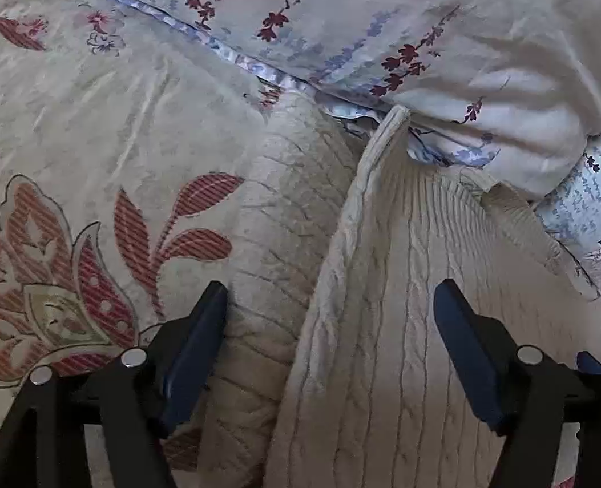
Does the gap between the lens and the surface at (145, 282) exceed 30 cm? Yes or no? no
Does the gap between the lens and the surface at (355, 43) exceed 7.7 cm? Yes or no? yes
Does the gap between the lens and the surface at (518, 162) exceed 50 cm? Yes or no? no
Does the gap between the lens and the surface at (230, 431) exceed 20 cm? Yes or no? no
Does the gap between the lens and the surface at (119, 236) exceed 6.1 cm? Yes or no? yes
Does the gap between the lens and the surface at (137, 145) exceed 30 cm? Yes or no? no
